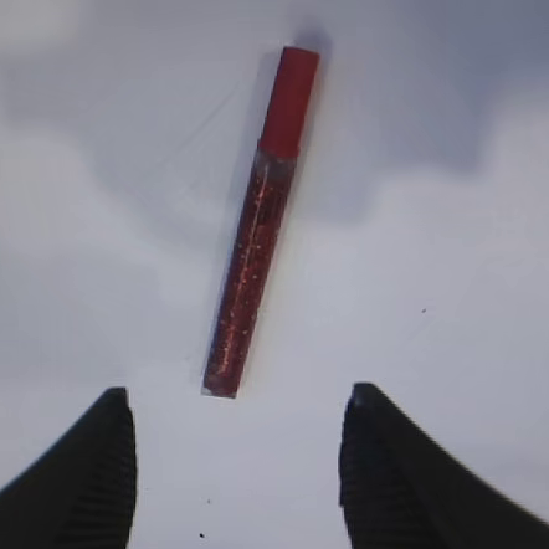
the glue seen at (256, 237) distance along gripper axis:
9 cm
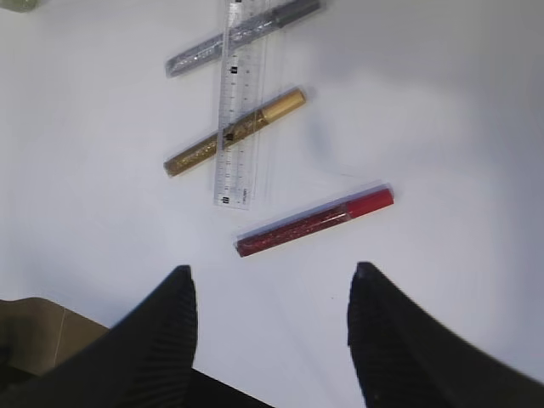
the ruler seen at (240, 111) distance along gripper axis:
22 cm
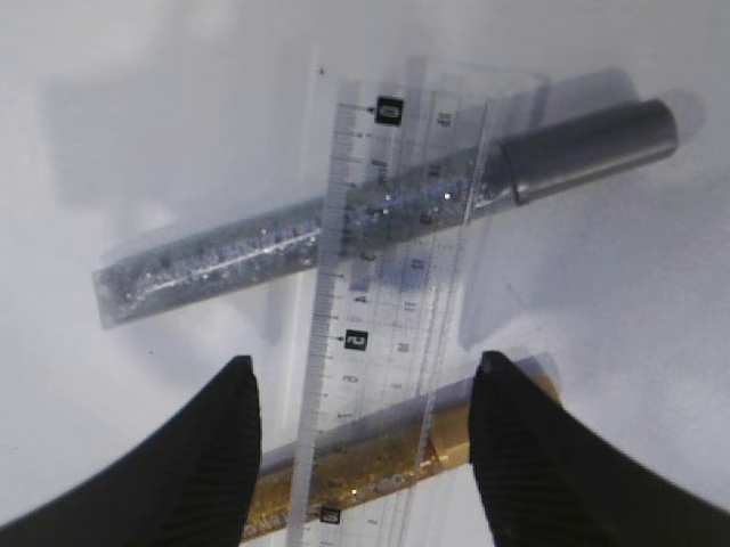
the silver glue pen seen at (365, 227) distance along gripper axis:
1 cm
